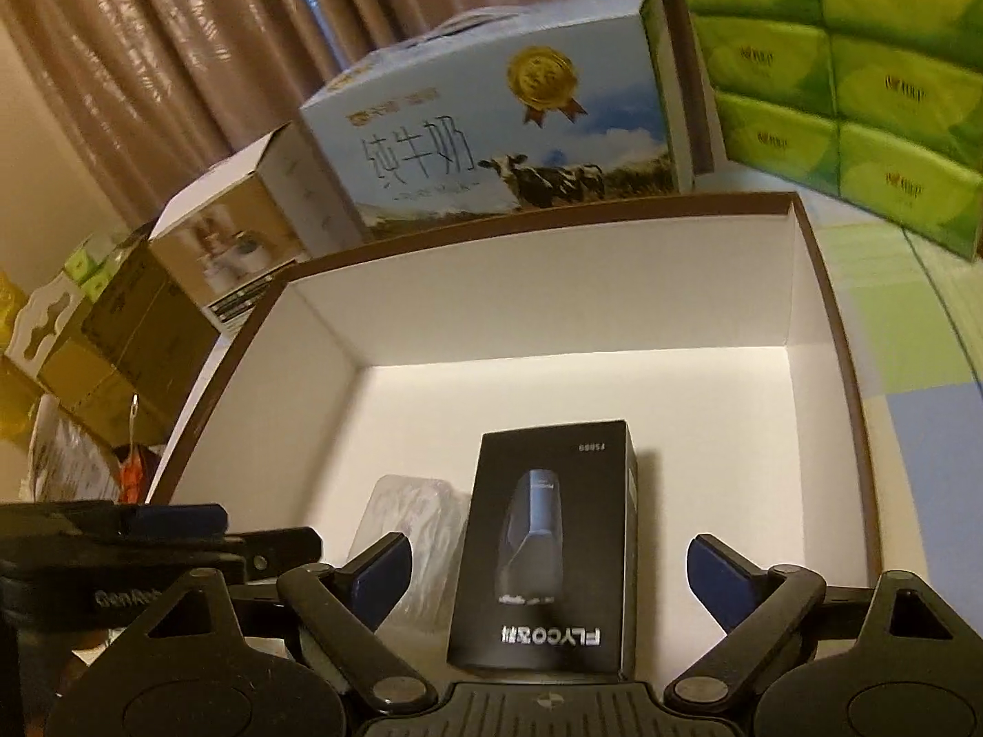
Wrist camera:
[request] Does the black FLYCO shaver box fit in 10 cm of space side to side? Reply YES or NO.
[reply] YES.
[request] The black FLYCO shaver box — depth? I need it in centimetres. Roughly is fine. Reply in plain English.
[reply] Estimated at 22 cm.
